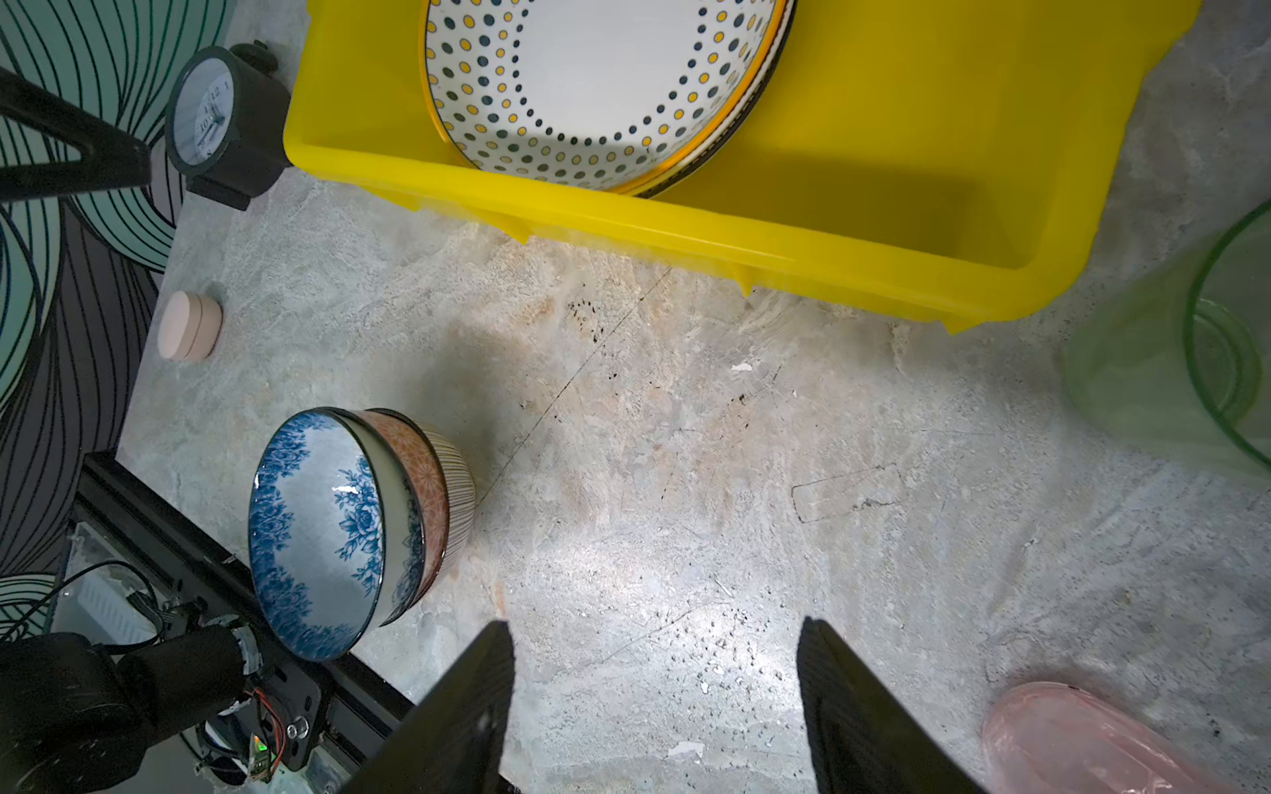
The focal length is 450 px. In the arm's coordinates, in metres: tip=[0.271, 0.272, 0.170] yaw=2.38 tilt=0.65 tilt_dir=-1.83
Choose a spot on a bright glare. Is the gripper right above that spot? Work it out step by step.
Bright glare: pixel (660, 571)
Going straight down, the gripper lands at: (749, 515)
Gap right in the picture ≈ -0.052 m
Gap up in the picture ≈ -0.033 m
Picture right, in the arm's axes = (cos(yaw), sin(yaw)) = (cos(2.38), sin(2.38)) = (-0.724, 0.690)
Picture up, in the arm's axes = (-sin(yaw), cos(yaw)) = (-0.690, -0.724)
Move = gap right × picture right + gap up × picture up = -0.052 × (-0.724, 0.690) + (-0.033) × (-0.690, -0.724) = (0.060, -0.012) m
Goal = tip + move = (0.271, 0.272) + (0.060, -0.012) = (0.331, 0.260) m
Length of the move = √(0.060² + (-0.012)²) = 0.061 m
Lined up (within 0.02 m)? 0.061 ≥ 0.02, so no
